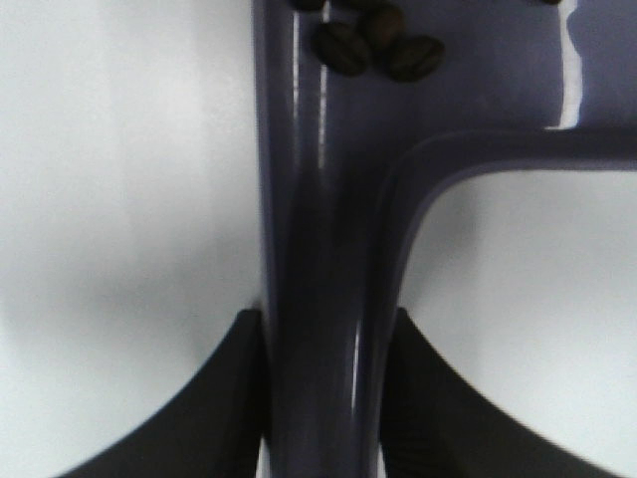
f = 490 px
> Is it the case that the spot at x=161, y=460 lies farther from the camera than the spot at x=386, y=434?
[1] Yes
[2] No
2
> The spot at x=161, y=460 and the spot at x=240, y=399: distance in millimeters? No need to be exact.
19 millimeters
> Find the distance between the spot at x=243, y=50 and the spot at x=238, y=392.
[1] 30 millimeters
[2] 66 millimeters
2
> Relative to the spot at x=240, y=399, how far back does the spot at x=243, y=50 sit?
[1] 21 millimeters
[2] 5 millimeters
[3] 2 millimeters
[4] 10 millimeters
1
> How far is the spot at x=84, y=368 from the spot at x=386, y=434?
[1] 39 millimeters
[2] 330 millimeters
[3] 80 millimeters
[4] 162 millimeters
3
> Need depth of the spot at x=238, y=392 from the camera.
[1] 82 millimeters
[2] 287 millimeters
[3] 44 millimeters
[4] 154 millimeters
1
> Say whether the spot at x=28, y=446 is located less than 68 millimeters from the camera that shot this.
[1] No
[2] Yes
1
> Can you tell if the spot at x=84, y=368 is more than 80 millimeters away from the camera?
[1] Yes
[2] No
1
